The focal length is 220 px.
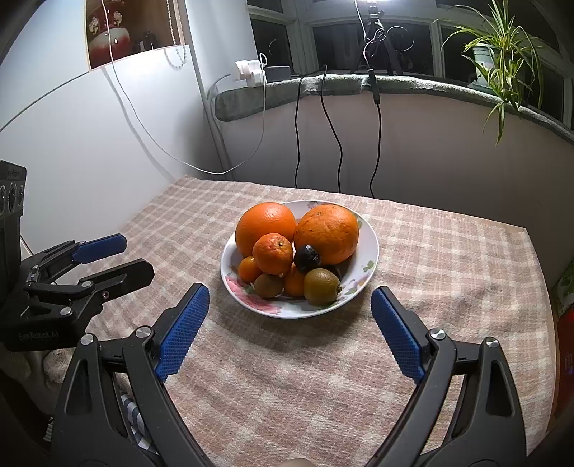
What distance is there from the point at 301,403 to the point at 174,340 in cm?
13.5

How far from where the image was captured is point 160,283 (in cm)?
26.9

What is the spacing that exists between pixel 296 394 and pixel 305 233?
0.155 m

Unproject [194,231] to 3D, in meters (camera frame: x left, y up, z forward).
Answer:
(0.161, -0.008, 0.357)

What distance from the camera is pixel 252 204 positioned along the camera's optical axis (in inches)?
15.52

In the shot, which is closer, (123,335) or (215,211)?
(123,335)

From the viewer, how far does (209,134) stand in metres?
0.620

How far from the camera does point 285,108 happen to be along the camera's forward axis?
18.00 inches

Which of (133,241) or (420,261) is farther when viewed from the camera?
(133,241)

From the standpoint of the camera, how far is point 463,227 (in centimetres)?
25.7

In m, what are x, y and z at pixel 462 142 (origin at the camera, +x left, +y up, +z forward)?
(-0.330, 0.161, 0.302)

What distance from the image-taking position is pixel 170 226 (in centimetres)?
38.4

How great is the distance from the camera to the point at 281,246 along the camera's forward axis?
0.657 feet

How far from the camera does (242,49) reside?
23.39 inches

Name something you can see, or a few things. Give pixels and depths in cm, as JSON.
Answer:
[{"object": "flowered bowl", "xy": [373, 248], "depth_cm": 22.3}, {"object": "dark plum", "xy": [307, 257], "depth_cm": 19.7}, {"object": "mandarin", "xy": [273, 253], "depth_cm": 19.6}, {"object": "plaid tablecloth", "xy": [448, 259], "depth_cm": 22.4}]

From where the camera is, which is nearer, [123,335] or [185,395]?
[185,395]

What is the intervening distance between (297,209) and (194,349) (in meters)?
0.222

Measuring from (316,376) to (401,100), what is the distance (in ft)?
1.450
